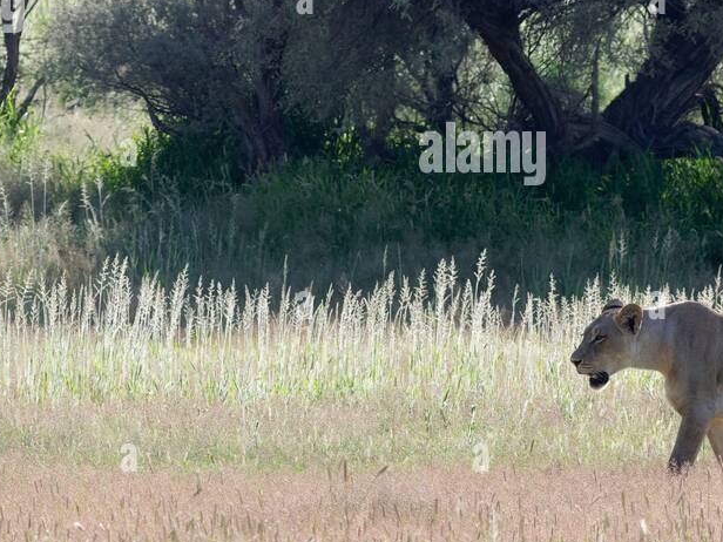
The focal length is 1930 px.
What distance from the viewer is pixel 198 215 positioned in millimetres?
22292

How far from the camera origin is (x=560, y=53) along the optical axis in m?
21.3

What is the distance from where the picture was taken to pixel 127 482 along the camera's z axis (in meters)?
10.7

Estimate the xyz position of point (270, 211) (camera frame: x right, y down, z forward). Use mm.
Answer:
(-1039, -680, 22161)

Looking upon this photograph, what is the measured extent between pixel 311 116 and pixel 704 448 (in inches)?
447

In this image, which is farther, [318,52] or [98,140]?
[98,140]

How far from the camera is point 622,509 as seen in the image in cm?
938

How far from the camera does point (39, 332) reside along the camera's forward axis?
16351 mm

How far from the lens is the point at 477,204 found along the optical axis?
21901 mm

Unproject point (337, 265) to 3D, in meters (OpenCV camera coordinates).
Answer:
(-0.26, -0.06, 21.00)

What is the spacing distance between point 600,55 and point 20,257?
706cm

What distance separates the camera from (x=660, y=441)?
12243 millimetres

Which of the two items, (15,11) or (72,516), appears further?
(15,11)

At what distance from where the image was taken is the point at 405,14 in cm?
2001

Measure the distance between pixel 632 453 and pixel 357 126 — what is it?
11.4 m

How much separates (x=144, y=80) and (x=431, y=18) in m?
5.21

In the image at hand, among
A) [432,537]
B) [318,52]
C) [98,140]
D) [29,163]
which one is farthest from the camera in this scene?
[98,140]

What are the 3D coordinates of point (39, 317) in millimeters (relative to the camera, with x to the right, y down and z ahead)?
(-3139, 449, 19071)

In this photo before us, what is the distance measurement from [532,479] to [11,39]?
762 inches

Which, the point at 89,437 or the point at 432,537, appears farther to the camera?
the point at 89,437

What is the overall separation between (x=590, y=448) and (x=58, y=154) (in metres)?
14.8

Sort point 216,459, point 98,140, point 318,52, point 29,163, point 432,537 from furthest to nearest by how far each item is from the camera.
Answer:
point 98,140 > point 29,163 > point 318,52 > point 216,459 > point 432,537

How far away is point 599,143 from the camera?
23001mm
